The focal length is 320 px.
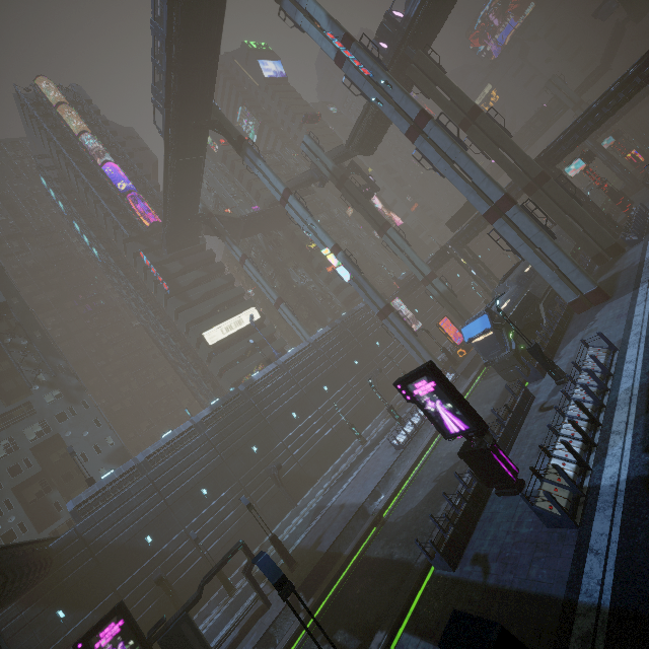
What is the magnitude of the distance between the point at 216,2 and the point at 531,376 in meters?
41.3

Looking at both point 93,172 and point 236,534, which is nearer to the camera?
point 236,534

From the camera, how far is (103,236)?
59375 millimetres

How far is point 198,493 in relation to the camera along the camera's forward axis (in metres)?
31.3

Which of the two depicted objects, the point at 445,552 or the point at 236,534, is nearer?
the point at 445,552

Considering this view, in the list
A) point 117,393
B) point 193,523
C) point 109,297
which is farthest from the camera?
point 109,297

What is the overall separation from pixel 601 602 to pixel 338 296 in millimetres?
60771

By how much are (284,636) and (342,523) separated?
22.5ft

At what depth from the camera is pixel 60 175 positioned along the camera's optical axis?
61094 mm

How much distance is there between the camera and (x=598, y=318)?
2092 cm

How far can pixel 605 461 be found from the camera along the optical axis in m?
11.0

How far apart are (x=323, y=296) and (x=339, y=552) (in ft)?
160

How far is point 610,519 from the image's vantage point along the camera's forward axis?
9211 mm

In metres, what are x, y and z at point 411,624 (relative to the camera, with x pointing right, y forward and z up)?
(2.94, 10.99, -10.15)

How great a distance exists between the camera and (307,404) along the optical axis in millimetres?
40344

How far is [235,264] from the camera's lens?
77.1 meters

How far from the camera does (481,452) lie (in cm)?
1284

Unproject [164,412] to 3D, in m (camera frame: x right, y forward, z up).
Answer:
(-33.71, 68.50, -18.52)

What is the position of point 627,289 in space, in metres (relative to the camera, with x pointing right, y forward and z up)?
(20.23, 21.69, 2.34)

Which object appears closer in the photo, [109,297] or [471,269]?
[471,269]

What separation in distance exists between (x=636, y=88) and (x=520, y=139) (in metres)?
59.0

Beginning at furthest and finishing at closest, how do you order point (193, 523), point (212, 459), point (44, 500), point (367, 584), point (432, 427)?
point (44, 500), point (212, 459), point (193, 523), point (432, 427), point (367, 584)

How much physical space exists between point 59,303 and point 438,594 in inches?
3455
